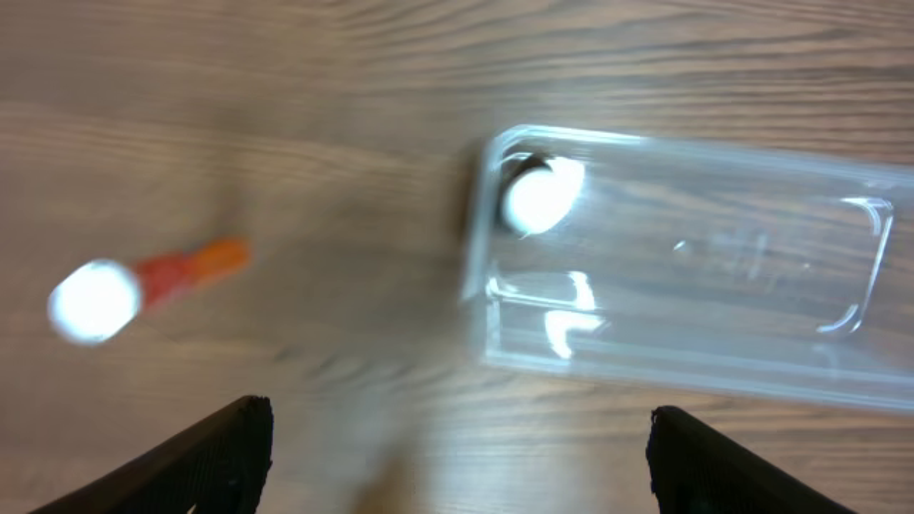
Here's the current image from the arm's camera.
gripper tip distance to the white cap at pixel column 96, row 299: 21.8 centimetres.
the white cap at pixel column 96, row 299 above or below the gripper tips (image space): Above.
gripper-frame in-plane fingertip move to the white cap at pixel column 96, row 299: 17.6 centimetres to the left and 4.4 centimetres down.
